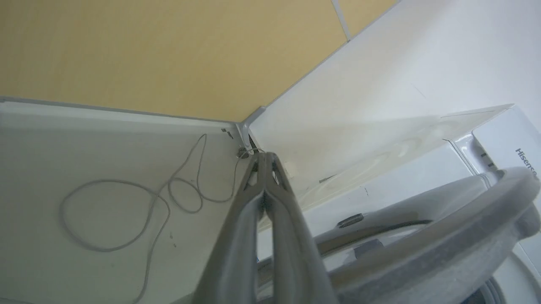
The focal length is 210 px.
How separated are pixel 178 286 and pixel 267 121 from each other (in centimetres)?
89.0

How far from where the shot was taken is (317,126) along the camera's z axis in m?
1.090

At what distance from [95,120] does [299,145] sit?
0.881 meters

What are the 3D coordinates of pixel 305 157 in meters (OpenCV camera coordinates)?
(0.202, 0.055, 1.120)

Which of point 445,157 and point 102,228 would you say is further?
point 102,228

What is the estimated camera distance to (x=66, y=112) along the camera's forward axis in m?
0.585

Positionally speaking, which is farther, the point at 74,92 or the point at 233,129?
the point at 233,129

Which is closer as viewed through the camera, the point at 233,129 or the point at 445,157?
the point at 445,157

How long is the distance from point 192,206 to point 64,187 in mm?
365

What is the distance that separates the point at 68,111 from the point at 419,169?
952mm

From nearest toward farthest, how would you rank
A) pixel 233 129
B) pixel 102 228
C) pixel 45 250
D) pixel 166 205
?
pixel 45 250, pixel 102 228, pixel 166 205, pixel 233 129

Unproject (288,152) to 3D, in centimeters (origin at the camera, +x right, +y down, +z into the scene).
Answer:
(11.3, 2.9, 117.2)

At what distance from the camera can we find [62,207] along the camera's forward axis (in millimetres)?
486

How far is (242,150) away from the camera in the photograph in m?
1.203

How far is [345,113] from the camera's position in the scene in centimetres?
102.1

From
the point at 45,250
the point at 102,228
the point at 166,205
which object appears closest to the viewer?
the point at 45,250

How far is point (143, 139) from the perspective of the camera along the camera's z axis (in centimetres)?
77.0

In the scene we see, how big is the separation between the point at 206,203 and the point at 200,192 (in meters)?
0.050

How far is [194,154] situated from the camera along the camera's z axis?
0.914 m

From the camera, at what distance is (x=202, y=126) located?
3.476 feet

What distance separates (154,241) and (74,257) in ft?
0.613

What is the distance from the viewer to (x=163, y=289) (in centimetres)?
54.5

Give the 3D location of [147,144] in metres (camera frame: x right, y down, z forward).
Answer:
(-0.452, -0.011, 0.768)
